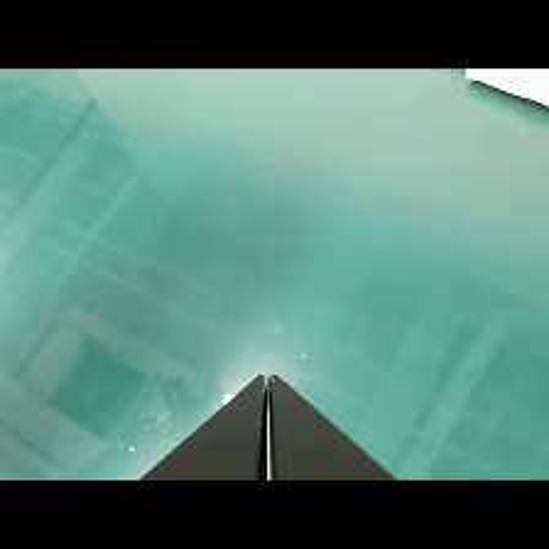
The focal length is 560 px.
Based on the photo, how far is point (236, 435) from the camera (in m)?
0.124

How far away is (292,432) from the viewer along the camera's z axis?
12.5 cm

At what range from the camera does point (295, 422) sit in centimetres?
13.0

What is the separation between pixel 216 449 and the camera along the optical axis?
116 mm

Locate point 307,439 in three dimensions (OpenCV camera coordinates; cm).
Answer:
(1.5, 2.9, 12.0)

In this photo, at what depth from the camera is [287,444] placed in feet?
0.399

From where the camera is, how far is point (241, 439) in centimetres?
12.2

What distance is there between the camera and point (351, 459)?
0.364ft

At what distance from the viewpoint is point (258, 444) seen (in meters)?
0.139

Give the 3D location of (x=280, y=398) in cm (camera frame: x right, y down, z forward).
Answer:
(1.1, 2.5, 14.8)

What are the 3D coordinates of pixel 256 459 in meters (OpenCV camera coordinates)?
(0.004, 0.037, 0.135)

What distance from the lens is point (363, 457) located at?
113 millimetres
